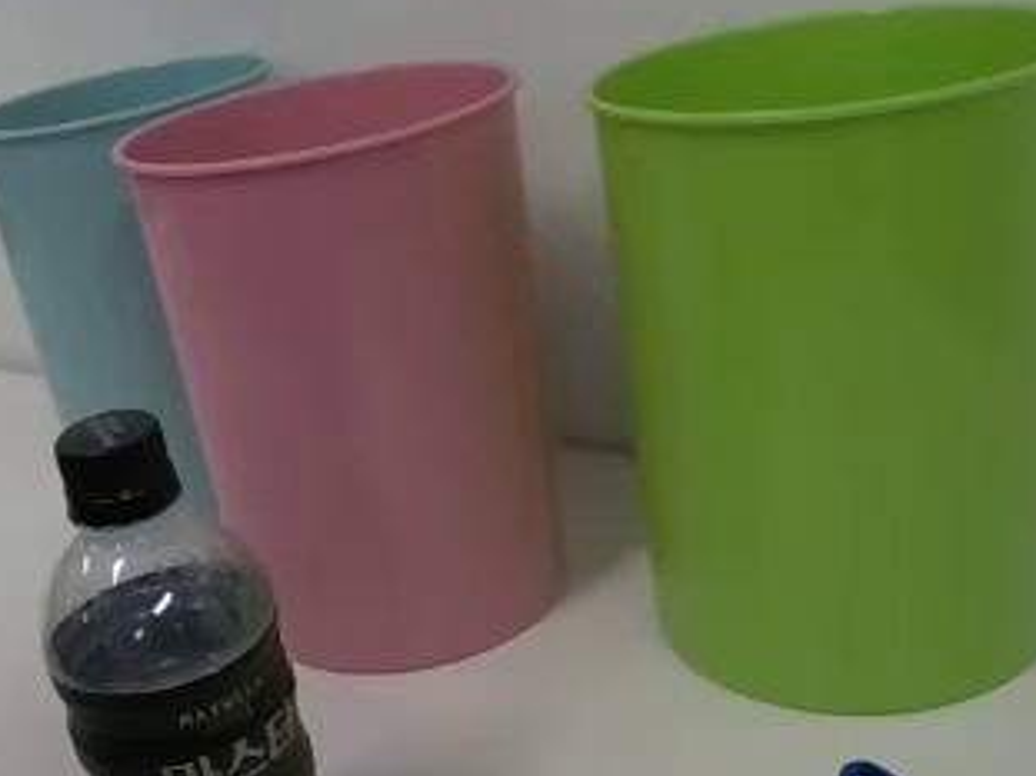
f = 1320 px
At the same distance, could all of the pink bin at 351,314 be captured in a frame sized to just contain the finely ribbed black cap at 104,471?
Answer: No
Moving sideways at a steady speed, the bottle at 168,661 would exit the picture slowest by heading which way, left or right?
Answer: Right
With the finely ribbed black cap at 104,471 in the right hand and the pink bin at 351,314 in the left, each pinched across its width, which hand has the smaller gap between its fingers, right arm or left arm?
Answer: Right arm
